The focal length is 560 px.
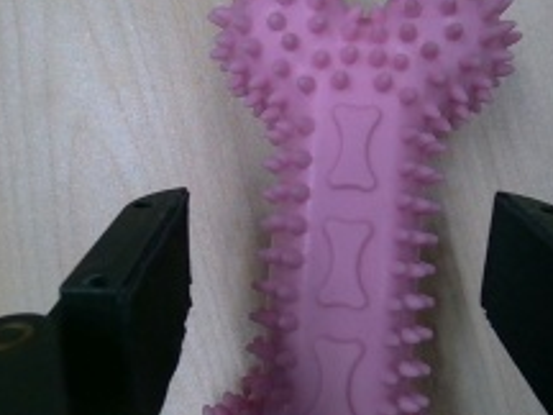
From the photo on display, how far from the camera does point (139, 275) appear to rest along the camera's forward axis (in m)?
0.071

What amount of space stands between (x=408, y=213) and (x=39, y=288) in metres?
0.088

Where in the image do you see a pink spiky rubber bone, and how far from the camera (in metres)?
[354,226], 0.099 metres

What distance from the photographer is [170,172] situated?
131 mm

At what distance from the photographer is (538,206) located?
0.086m

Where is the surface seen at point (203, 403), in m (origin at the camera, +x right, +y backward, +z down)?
(-0.016, -0.127, 0.044)

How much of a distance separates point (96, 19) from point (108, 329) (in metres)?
0.095

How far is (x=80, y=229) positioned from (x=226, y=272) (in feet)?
0.120

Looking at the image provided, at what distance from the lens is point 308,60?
102mm

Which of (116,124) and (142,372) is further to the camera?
(116,124)

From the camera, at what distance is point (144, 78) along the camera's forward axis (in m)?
0.133

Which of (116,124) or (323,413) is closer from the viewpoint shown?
(323,413)

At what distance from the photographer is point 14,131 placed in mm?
136

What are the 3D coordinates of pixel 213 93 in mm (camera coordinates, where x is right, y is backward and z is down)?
(-15, -131, -27)

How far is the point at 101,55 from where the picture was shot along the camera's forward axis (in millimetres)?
134

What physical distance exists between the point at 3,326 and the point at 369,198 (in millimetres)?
61

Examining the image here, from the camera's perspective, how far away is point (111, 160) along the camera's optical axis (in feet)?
0.435
